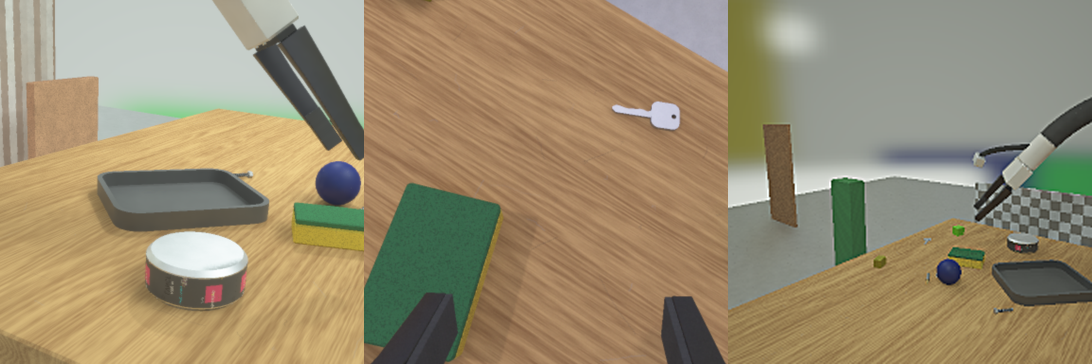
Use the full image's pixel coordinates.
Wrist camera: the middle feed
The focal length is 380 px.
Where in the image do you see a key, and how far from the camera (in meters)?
(655, 115), 0.279 meters

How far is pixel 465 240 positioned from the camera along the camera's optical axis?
0.726 feet

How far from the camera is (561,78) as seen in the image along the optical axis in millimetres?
290

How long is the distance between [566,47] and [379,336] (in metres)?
0.23

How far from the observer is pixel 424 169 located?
26.4 centimetres

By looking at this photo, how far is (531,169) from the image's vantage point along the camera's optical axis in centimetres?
26.6

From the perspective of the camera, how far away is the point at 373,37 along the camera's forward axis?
0.969 ft

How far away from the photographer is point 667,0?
1350mm

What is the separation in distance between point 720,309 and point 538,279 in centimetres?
12.1

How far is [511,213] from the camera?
0.839 ft

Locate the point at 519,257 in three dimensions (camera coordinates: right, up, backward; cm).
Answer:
(-1.7, -4.8, -24.7)

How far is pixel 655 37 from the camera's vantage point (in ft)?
1.00

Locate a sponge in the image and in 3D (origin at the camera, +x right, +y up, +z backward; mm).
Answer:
[428,260], at (-64, -44, -217)

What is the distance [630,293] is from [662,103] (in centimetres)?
14.4

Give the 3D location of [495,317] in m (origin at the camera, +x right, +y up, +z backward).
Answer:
(-0.030, -0.082, -0.235)

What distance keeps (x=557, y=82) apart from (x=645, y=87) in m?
0.07
